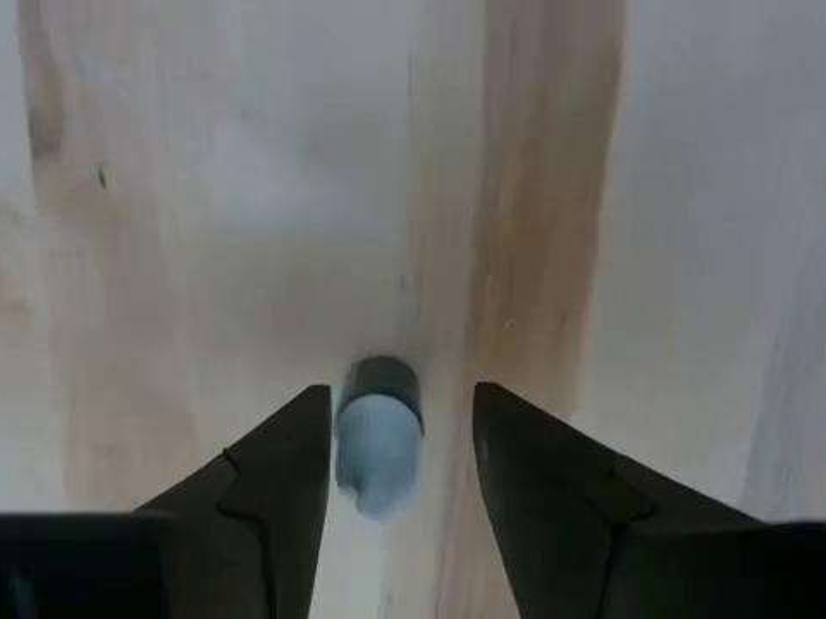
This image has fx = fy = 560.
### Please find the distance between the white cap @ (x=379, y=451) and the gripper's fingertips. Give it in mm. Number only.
11

